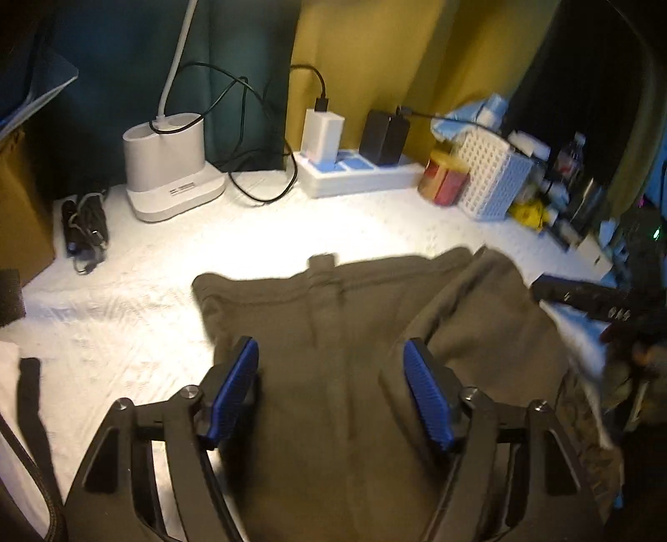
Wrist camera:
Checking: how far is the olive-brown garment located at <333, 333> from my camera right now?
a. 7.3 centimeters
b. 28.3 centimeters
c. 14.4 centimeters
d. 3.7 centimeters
c
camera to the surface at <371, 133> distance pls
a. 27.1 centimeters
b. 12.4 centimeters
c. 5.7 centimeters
a
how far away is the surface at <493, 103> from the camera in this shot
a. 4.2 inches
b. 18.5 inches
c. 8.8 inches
c
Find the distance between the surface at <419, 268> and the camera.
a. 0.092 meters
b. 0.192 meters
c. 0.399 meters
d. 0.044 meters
b
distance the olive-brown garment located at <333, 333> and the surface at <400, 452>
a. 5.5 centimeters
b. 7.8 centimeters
b
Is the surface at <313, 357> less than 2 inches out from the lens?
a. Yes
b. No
b
